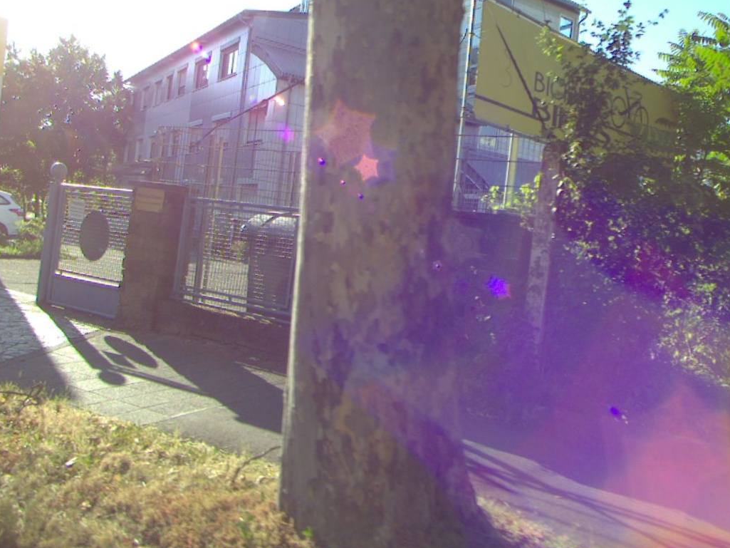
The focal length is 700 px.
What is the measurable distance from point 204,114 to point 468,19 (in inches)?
1412

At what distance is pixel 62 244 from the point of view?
29.9ft

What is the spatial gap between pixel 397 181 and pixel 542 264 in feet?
10.7

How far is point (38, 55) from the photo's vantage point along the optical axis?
48.8 m

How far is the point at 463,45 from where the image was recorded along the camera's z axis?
2.46 m

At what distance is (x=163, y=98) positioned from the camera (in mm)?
43872

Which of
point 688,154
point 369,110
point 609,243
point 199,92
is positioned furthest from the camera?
point 199,92

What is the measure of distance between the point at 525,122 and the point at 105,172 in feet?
171

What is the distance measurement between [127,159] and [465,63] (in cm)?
5376

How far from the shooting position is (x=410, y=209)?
240 centimetres

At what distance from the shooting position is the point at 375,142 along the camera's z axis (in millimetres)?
2374

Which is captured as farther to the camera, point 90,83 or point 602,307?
point 90,83

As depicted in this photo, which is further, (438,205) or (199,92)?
(199,92)

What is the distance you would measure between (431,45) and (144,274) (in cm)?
620

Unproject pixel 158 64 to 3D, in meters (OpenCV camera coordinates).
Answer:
(-12.97, -12.74, 44.46)

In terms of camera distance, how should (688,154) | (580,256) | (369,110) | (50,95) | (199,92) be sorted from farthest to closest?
(50,95) > (199,92) > (688,154) > (580,256) > (369,110)

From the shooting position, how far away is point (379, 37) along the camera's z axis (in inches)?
91.4

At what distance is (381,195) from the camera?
2373 mm

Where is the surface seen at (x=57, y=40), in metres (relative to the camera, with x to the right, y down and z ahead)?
(-21.90, -16.01, 50.60)

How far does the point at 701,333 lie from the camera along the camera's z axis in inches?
306

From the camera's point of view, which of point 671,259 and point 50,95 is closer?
point 671,259

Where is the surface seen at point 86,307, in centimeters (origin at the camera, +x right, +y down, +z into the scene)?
(-339, 38, 879)

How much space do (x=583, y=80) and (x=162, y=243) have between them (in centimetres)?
474
